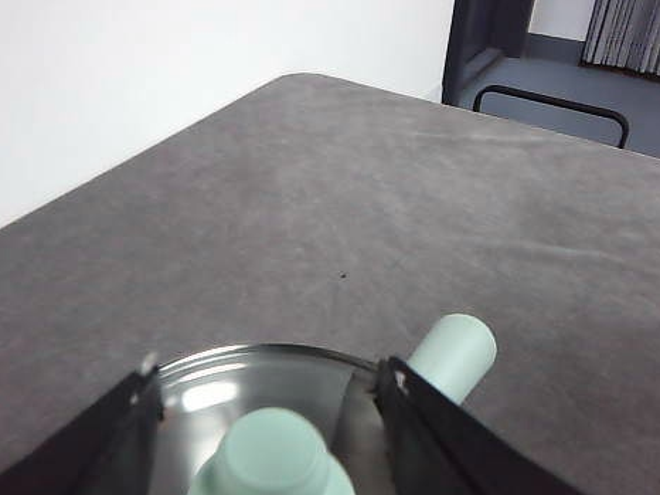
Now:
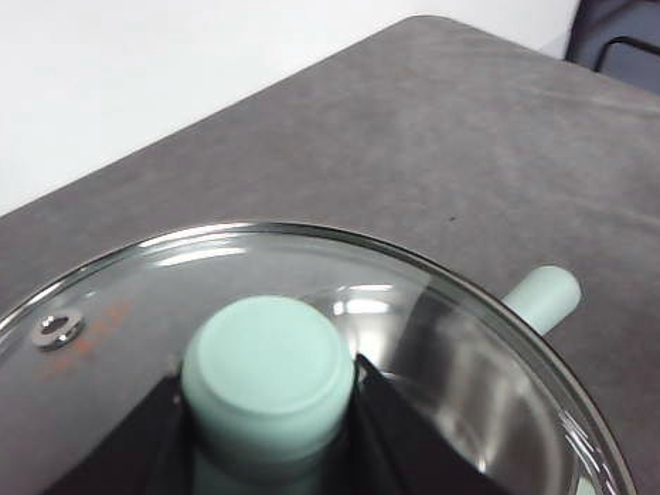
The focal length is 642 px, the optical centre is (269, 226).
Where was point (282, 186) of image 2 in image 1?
[148, 264]
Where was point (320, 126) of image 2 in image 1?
[190, 193]
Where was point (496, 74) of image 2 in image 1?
[372, 122]
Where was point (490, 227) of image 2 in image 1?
[386, 280]
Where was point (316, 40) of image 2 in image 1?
[179, 104]
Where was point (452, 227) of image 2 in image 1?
[344, 285]
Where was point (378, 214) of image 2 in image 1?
[261, 282]
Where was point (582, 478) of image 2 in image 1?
out of view
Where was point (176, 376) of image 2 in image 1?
on the gripper
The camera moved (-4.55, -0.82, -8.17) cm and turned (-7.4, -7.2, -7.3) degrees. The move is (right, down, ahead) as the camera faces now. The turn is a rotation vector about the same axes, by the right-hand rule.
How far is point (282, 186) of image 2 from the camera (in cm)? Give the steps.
Same point in image 1: (148, 264)
Lens distortion: small
Corrected for the turn = (148, 264) rotated by (7.4, 7.2, 7.3) degrees = (231, 171)
Disparity in x = 231 − 282 = -51 px
Pixels from centre = 231 − 269 = -38 px
Depth = (focal length × move right − pixels from centre × move ahead) / disparity = (642 × (-4.55) − (-38) × (-8.17)) / (-51) = (-2921.1 − 310.46) / (-51) = -3231.56 / (-51) = 63.4 cm
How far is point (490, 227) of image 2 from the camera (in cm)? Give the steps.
Same point in image 1: (386, 280)
Lens distortion: small
Corrected for the turn = (386, 280) rotated by (7.4, 7.2, 7.3) degrees = (468, 217)
Disparity in x = 468 − 490 = -22 px
Pixels from centre = 468 − 269 = 199 px
Depth = (focal length × move right − pixels from centre × move ahead) / disparity = (642 × (-4.55) − 199 × (-8.17)) / (-22) = (-2921.1 − (-1625.83)) / (-22) = -1295.27 / (-22) = 58.9 cm
